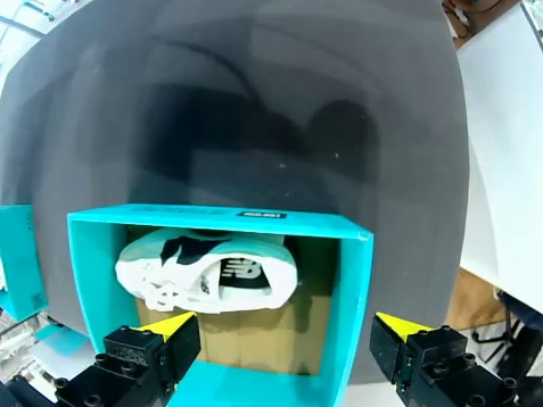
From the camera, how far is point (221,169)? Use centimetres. Approx. 35.7 centimetres.
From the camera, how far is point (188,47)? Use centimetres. Approx. 35.2 centimetres.
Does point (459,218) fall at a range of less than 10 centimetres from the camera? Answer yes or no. No.
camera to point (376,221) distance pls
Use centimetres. Approx. 33.9 centimetres.
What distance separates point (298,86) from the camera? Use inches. Approx. 13.4 inches.
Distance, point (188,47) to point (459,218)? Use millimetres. Approx. 567 millimetres.
